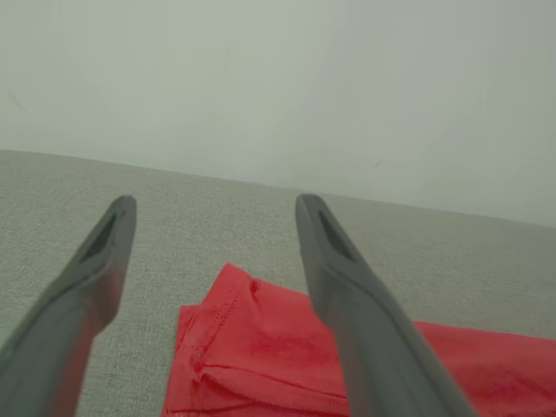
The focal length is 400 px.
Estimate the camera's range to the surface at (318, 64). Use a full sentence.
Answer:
The surface at (318, 64) sits 58.2 cm from the camera.
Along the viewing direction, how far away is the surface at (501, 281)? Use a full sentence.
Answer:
The surface at (501, 281) lies at roughly 38.9 cm from the camera.
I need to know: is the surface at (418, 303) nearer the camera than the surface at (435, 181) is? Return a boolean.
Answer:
True
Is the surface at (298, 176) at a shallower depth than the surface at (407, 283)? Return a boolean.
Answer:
False
